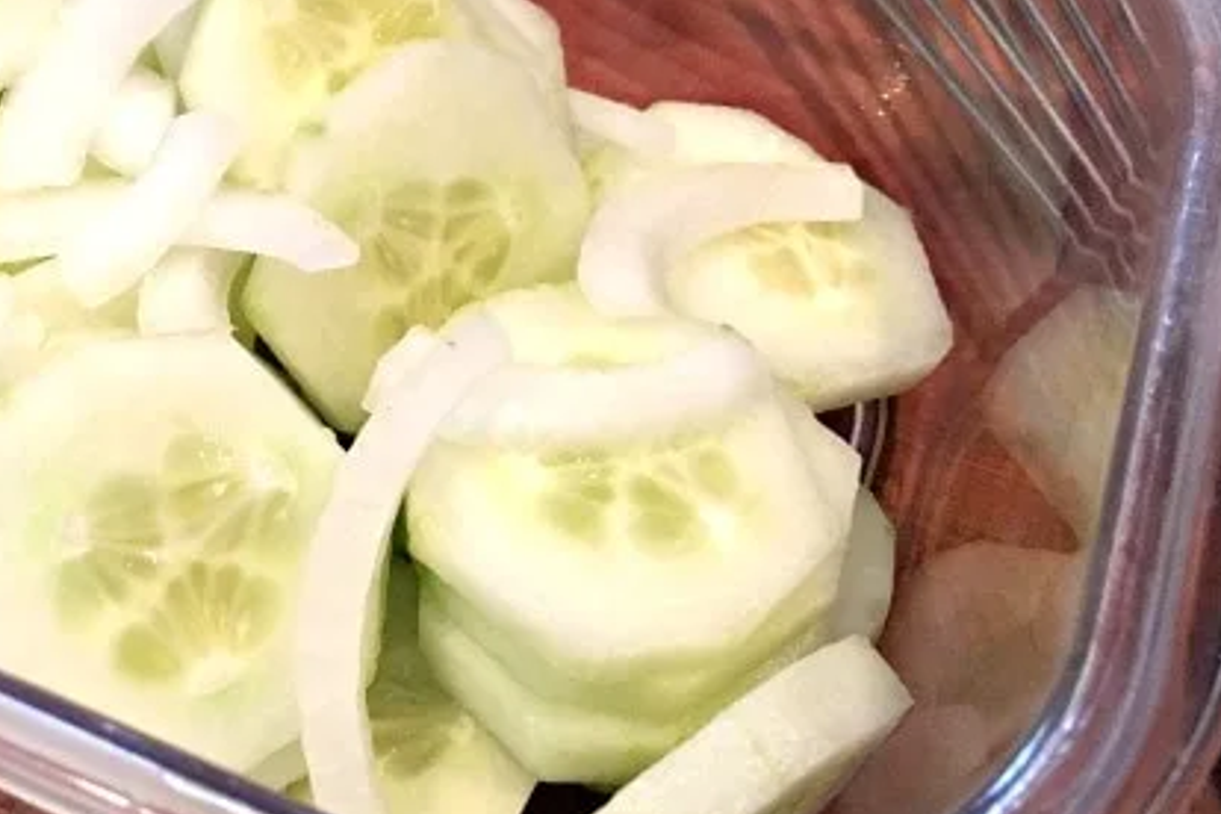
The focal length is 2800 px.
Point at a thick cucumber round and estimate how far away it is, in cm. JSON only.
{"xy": [632, 529], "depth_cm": 28.7}
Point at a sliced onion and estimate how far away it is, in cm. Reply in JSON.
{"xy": [364, 561], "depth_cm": 28.4}
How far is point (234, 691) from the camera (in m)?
0.289
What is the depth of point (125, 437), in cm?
30.0
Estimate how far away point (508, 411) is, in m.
0.291
